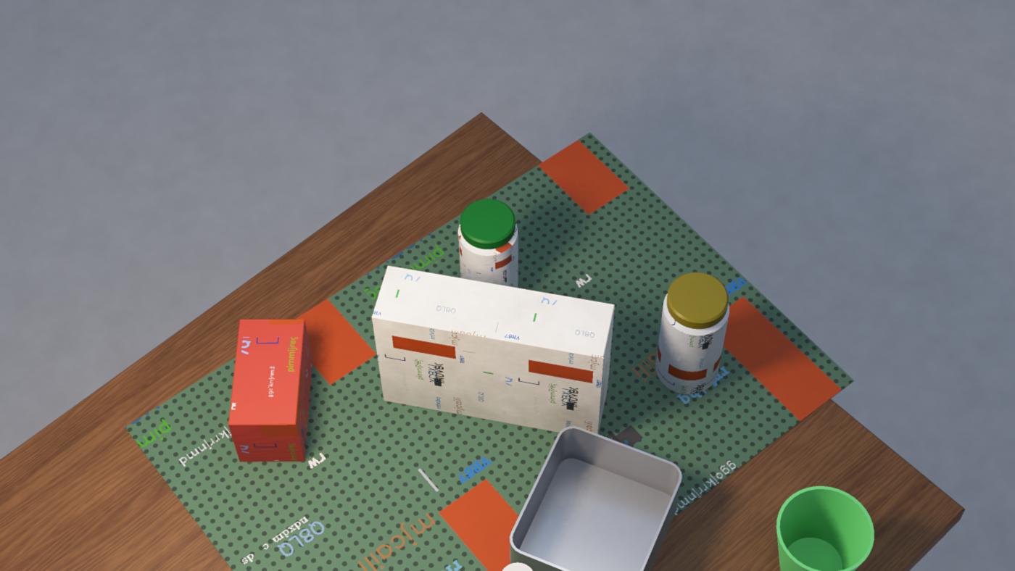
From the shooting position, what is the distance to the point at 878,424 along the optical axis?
256.1cm

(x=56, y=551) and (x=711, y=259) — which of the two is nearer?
(x=56, y=551)

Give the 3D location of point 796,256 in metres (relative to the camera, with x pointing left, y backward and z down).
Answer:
(-0.489, -2.742, -0.048)

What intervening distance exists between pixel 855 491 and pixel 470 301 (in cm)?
42.9

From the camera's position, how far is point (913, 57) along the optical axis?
299.0 centimetres

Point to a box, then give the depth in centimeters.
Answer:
(271, 390), 158.4 centimeters

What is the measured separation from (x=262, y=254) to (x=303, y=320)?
1148 mm

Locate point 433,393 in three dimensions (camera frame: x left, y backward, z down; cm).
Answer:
(7.5, -163.0, 10.8)

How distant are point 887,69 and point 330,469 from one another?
1713 millimetres

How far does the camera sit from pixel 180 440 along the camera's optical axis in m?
1.642

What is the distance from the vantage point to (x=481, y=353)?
1.547 meters

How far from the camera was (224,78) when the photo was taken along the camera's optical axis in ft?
9.766

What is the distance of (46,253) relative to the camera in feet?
9.056

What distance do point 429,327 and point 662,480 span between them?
0.276m

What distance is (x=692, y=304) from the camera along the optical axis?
1562 millimetres

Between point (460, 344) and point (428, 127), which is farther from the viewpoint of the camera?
point (428, 127)

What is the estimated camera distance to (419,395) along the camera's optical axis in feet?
5.381

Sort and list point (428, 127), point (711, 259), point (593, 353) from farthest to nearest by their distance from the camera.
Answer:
point (428, 127)
point (711, 259)
point (593, 353)
